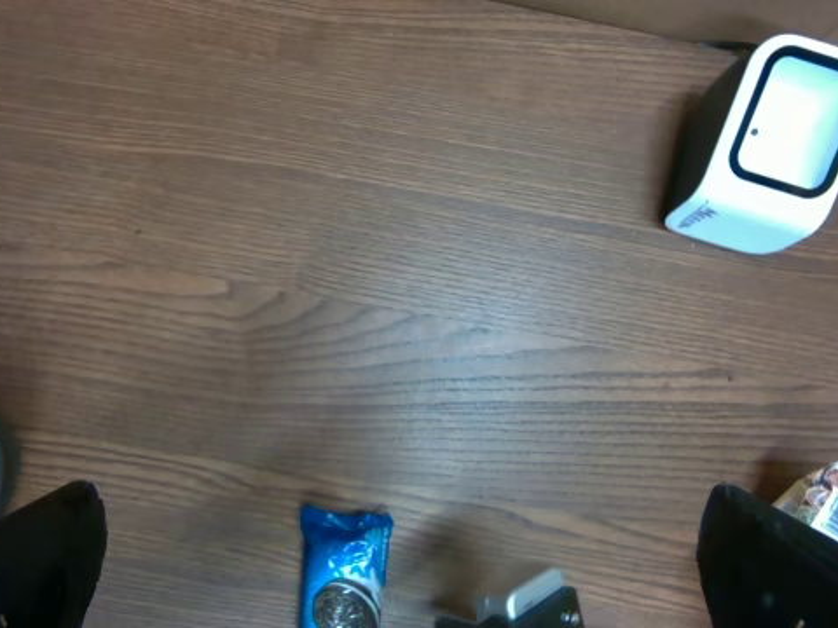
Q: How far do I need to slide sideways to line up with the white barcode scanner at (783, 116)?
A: Right 9.8 in.
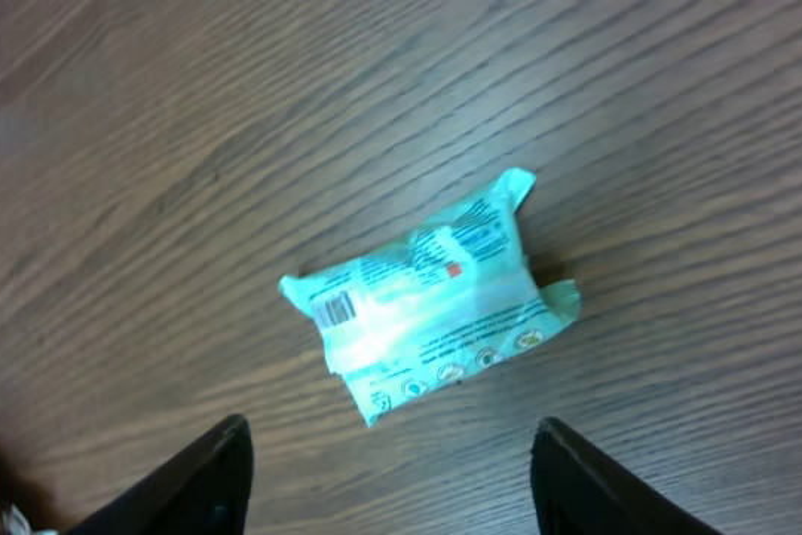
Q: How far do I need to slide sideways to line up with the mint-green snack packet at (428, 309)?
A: Right 0.6 in.
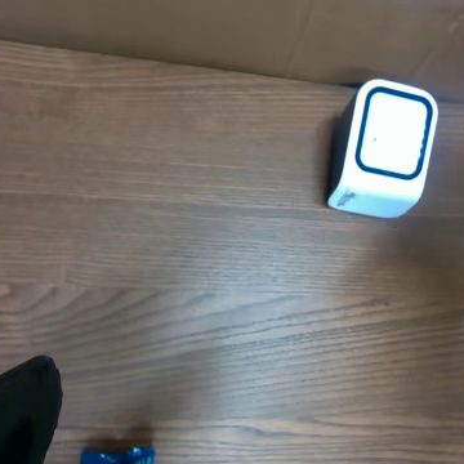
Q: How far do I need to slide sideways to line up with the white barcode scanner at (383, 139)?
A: Right 4.2 in.
